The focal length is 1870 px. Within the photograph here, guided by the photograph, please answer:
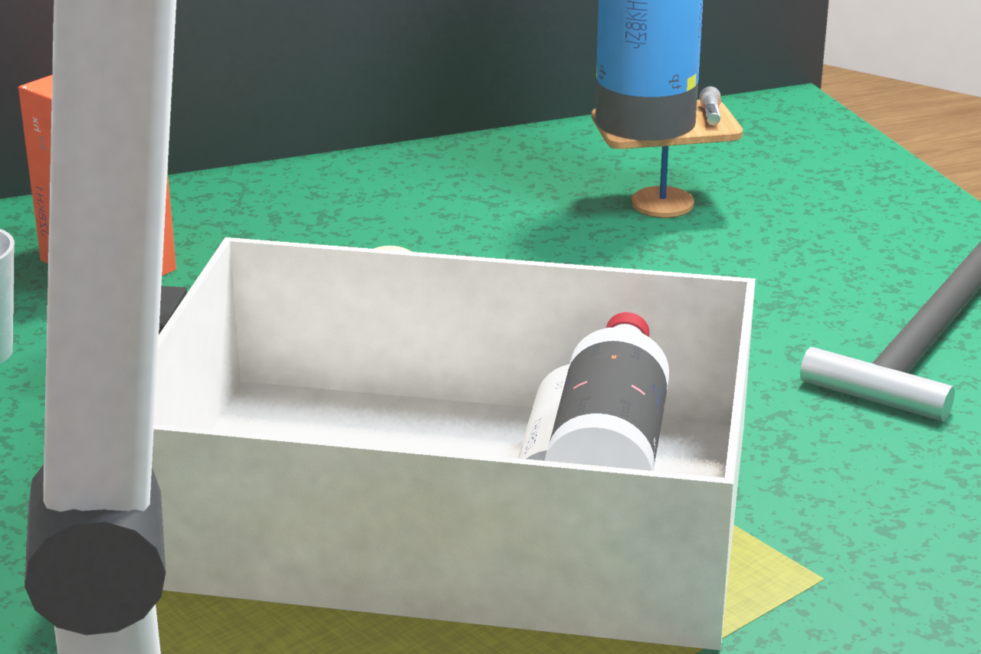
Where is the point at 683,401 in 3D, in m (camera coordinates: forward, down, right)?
(1.346, 0.054, 0.139)

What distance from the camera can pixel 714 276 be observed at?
4.259 feet

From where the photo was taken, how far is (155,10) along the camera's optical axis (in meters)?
0.766

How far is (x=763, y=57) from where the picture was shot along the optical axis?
6.288 ft

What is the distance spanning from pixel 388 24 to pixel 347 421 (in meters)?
0.533

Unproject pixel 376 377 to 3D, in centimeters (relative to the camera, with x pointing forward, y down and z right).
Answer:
(138.1, 3.7, -8.4)

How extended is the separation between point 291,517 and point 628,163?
73.2 cm

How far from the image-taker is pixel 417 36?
5.805 ft

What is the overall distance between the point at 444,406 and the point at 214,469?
0.278 m

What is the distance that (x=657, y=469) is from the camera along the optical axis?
129.7cm

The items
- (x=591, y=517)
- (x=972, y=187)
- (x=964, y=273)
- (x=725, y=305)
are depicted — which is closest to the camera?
(x=591, y=517)

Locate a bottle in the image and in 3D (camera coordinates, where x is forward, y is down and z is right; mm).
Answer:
[612,399], at (1140, 44, 74)

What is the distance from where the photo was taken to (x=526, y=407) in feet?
4.498

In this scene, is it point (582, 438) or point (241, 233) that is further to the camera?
point (241, 233)

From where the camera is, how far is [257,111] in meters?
1.747

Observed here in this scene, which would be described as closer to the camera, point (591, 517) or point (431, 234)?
point (591, 517)

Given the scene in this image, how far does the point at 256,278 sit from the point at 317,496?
0.913 ft

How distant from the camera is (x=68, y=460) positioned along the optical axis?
0.857 m
